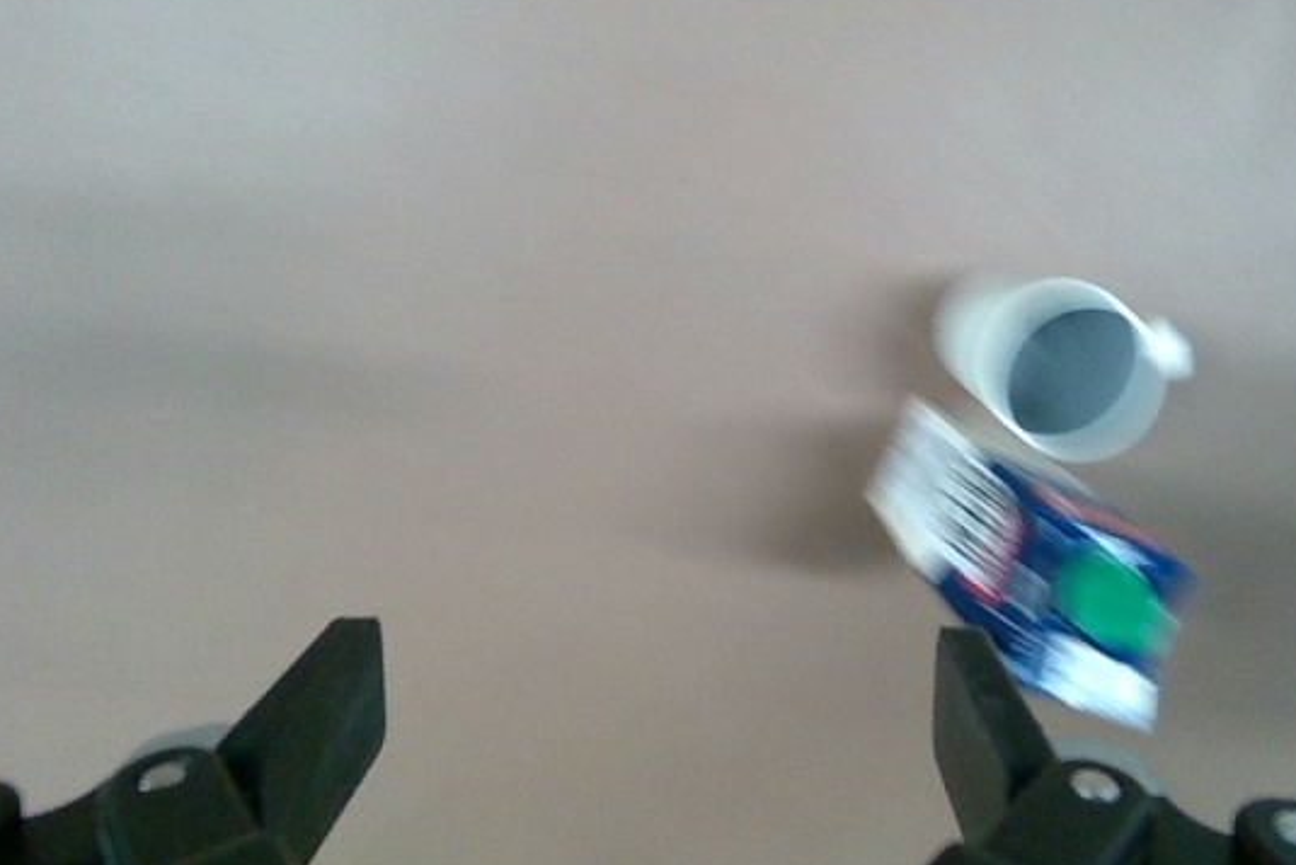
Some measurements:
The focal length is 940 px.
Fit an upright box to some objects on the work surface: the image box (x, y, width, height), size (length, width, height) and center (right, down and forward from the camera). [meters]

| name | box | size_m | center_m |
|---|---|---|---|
| white mug | [935, 276, 257, 187] | [0.153, 0.084, 0.097] | [0.234, -0.030, 0.492] |

